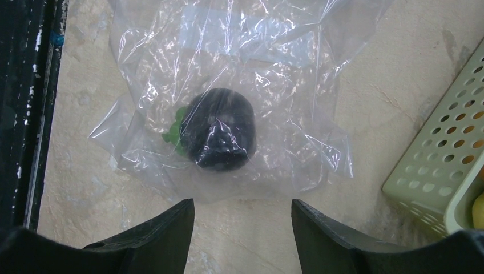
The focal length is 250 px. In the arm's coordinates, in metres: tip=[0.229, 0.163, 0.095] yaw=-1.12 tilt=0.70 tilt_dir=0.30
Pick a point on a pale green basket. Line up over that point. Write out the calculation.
Pale green basket: at (432, 184)
Going straight down, the gripper lands at: (230, 174)
Offset right in the picture: about 0.159 m
Offset up in the picture: about -0.002 m
Picture right, in the arm's axes = (cos(yaw), sin(yaw)) = (cos(-1.12), sin(-1.12)) = (0.436, -0.900)
Picture up, in the arm's axes = (-sin(yaw), cos(yaw)) = (0.900, 0.436)
Move = offset right * picture right + offset up * picture up = 0.159 * (0.436, -0.900) + (-0.002) * (0.900, 0.436) = (0.068, -0.144) m
New position = tip + move = (0.229, 0.163) + (0.068, -0.144) = (0.297, 0.019) m
Length of the move = sqrt(0.068^2 + (-0.144)^2) = 0.159 m
Lined up to begin with (within 0.02 m)? 0.159 >= 0.02, so no
